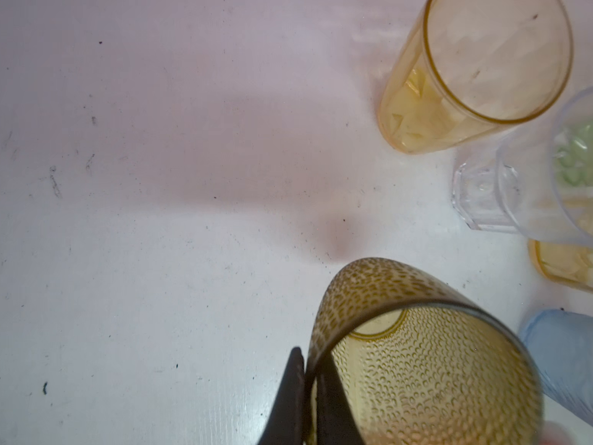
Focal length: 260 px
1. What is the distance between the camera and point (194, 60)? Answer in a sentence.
The distance between the lens and point (194, 60) is 8.1 inches.
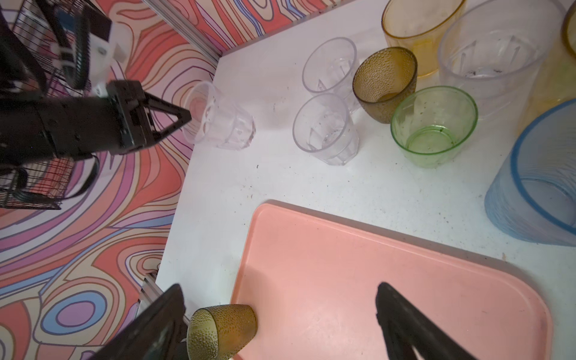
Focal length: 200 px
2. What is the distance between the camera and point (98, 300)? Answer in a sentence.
The distance between the lens and point (98, 300) is 21.7 inches.
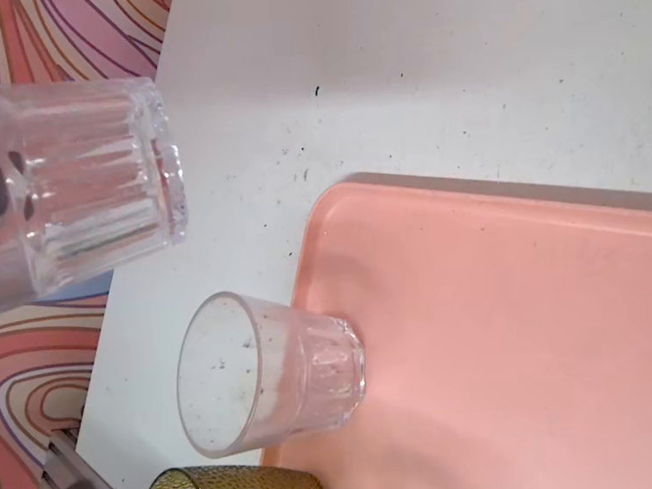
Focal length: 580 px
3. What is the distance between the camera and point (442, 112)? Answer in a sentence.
The distance between the lens and point (442, 112) is 14.4 inches.
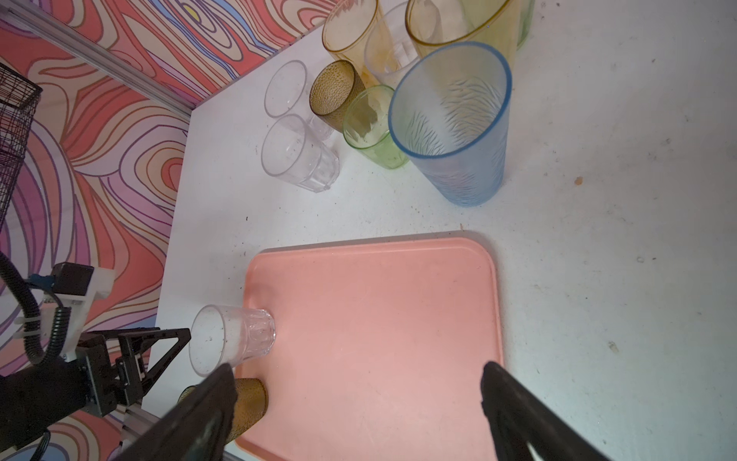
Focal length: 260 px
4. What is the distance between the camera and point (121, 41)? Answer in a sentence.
The distance between the lens and point (121, 41) is 23.3 inches.
